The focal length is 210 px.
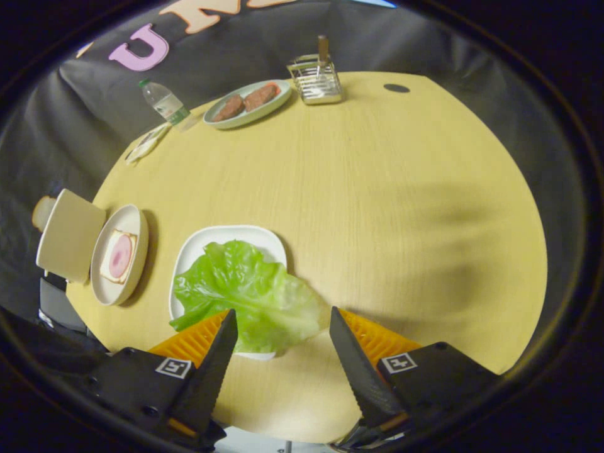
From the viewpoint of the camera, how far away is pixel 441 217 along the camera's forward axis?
0.626 ft

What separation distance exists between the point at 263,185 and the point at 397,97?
356 millimetres

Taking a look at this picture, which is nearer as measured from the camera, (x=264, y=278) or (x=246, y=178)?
(x=264, y=278)

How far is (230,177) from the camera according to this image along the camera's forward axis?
29.0 centimetres

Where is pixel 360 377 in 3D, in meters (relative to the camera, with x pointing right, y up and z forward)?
(0.030, -0.082, 0.070)

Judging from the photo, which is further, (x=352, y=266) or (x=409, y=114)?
(x=409, y=114)

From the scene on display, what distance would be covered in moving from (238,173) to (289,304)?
8.89 inches

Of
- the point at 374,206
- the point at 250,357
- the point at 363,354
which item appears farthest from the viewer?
the point at 374,206

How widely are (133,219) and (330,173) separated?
36.6cm

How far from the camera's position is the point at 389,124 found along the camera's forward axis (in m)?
0.27

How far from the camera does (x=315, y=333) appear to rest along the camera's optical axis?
15.5cm

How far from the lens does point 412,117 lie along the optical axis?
0.895ft

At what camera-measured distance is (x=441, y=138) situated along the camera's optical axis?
0.24 metres

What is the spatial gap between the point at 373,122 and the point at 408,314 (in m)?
0.31

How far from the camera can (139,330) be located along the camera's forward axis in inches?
7.82

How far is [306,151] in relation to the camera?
0.28 m

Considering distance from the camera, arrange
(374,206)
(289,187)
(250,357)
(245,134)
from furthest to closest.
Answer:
1. (245,134)
2. (289,187)
3. (374,206)
4. (250,357)

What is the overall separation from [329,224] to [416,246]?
96 mm

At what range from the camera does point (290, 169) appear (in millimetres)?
269

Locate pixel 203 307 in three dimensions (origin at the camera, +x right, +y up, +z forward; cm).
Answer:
(-9.5, -9.1, 17.1)

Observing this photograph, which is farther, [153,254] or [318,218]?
[153,254]

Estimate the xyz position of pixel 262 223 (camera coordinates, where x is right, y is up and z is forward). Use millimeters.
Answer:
(-46, 4, 237)

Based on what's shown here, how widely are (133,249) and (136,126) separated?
2.803 ft
